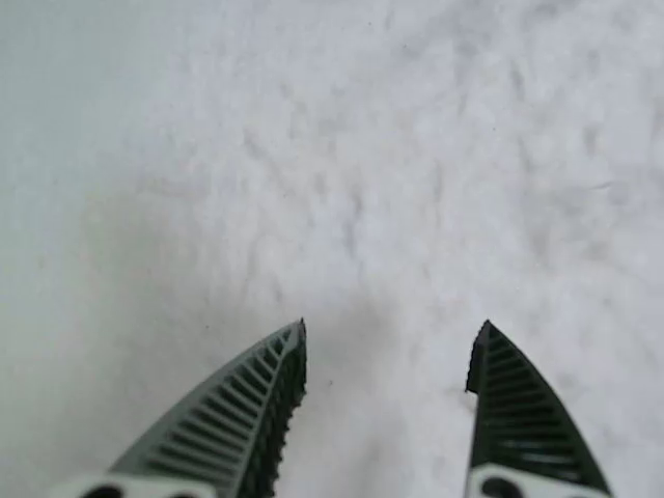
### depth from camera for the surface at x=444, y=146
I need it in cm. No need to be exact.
The camera is separated from the surface at x=444, y=146 by 18 cm.

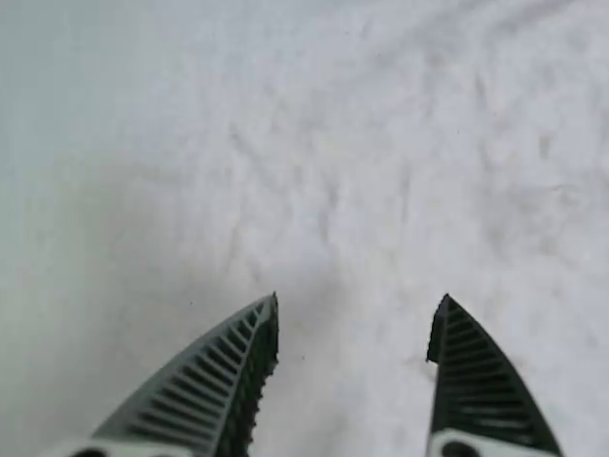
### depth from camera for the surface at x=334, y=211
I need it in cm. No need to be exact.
The camera is separated from the surface at x=334, y=211 by 19 cm.

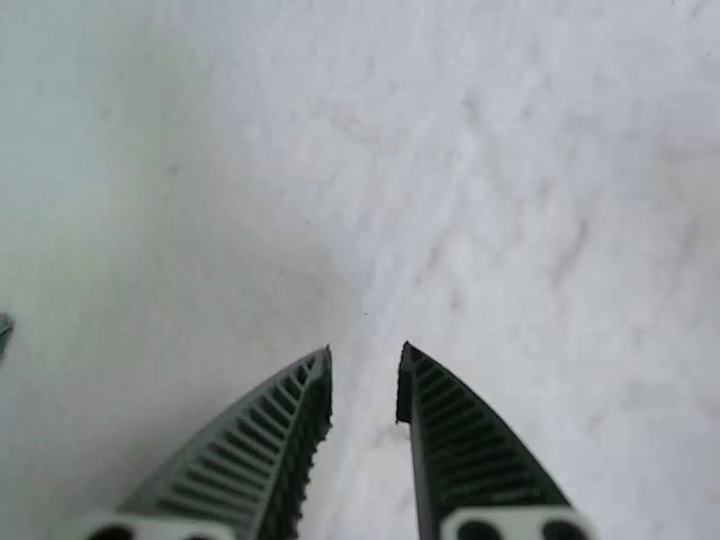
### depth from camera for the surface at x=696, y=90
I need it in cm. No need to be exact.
The camera is separated from the surface at x=696, y=90 by 16 cm.

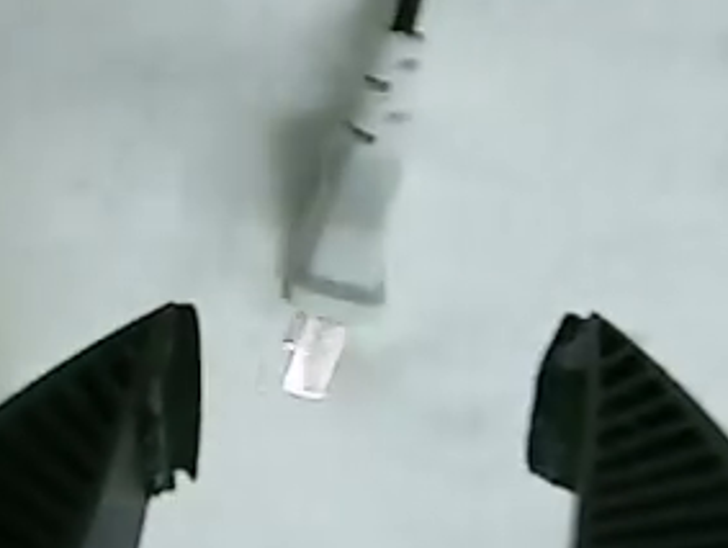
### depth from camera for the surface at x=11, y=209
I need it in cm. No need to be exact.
The camera is separated from the surface at x=11, y=209 by 17 cm.

